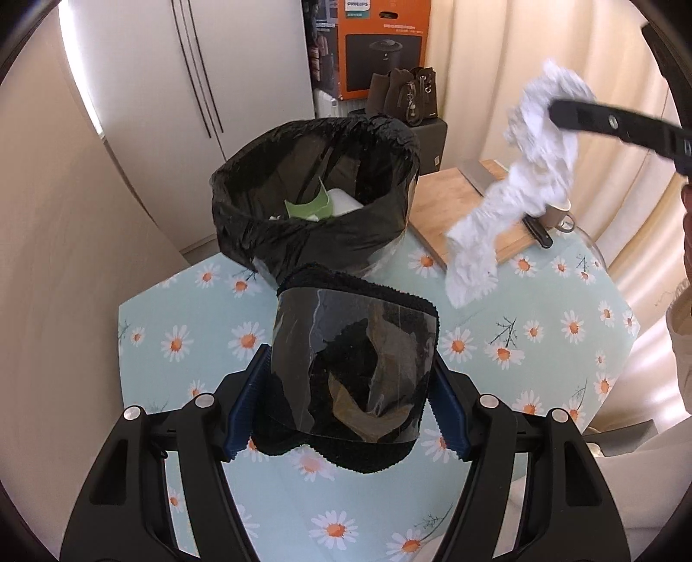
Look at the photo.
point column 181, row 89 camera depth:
0.747 m.
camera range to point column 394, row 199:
0.249 m.
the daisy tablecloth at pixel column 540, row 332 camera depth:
0.345 m.
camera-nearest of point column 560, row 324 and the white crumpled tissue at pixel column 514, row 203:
The white crumpled tissue at pixel column 514, row 203.
